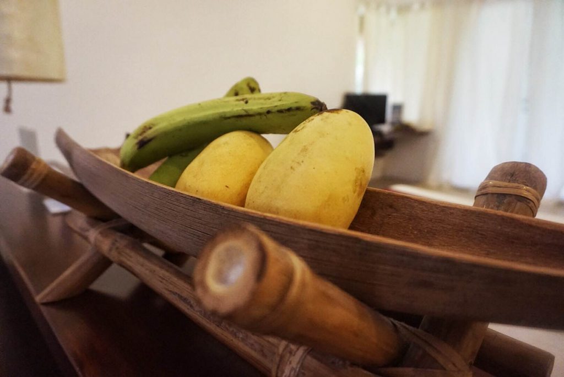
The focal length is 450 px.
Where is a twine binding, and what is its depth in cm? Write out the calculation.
Pixel: (511, 190)
Endpoints: (480, 184), (540, 199)
Apparent span = √((540 - 480)² + (199 - 184)²) = 62 px
Actual span ≈ 4.8 cm
Depth = focal length × actual span / apparent span = 450 × 4.8 / 62 = 34.8 cm
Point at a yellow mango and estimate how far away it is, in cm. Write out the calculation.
Pixel: (317, 171)
Endpoints: (262, 211), (370, 130)
Apparent span = √((370 - 262)² + (211 - 130)²) = 135 px
Actual span ≈ 9.6 cm
Depth = focal length × actual span / apparent span = 450 × 9.6 / 135 = 32.0 cm
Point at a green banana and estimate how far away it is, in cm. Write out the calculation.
Pixel: (214, 124)
Endpoints: (121, 147), (318, 98)
Apparent span = √((318 - 121)² + (147 - 98)²) = 203 px
Actual span ≈ 19.9 cm
Depth = focal length × actual span / apparent span = 450 × 19.9 / 203 = 44.1 cm
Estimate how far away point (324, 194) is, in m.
0.304
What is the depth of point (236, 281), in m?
0.206
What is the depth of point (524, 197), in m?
0.340
